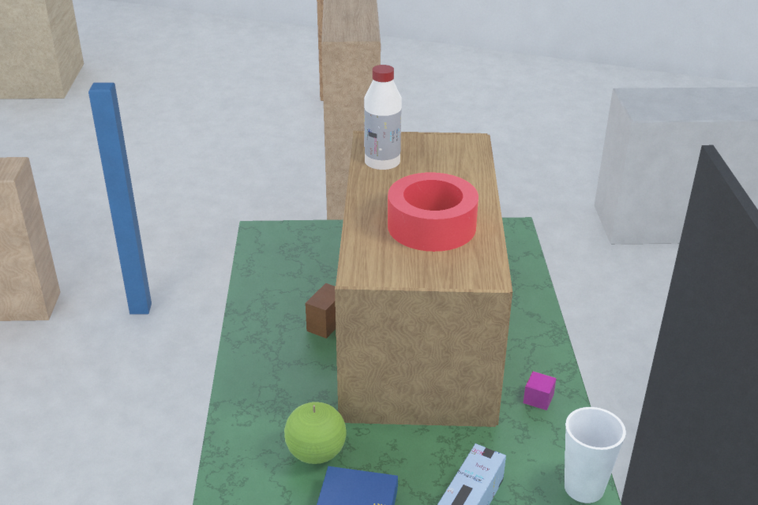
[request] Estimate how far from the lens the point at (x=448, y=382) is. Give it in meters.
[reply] 1.18
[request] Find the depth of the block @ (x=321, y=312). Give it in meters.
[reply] 1.35
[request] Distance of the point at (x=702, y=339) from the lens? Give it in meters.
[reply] 1.60
